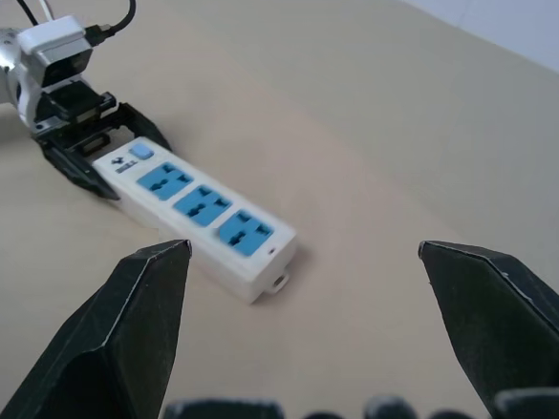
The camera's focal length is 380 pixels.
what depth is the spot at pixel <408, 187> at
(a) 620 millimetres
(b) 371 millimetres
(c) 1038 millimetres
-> b
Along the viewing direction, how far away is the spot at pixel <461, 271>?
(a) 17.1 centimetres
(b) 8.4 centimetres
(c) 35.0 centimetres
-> b
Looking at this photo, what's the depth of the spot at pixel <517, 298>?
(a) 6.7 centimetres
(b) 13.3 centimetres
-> a
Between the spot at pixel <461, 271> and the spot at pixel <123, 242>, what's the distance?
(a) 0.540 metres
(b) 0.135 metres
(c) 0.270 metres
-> c
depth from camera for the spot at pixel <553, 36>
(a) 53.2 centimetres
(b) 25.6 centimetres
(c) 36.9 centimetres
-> a
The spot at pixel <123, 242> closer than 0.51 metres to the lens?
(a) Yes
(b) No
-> a
